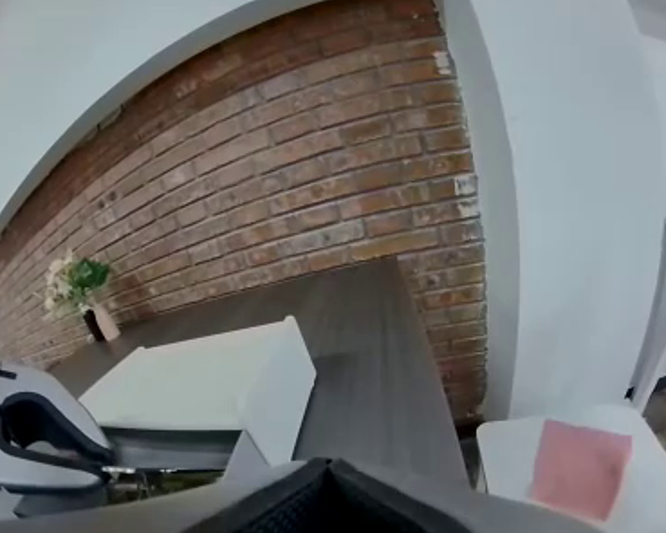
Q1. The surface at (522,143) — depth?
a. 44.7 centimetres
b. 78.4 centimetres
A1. a.

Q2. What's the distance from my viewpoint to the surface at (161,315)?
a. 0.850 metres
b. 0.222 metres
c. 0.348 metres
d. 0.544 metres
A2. a.

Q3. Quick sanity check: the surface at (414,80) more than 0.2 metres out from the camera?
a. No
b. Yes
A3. b.

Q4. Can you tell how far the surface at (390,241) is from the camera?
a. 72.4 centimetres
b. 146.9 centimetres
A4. a.

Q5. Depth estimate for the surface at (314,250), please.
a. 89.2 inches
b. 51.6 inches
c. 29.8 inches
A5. c.

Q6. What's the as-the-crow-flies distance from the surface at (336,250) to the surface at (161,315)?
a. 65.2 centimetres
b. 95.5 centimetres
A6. a.

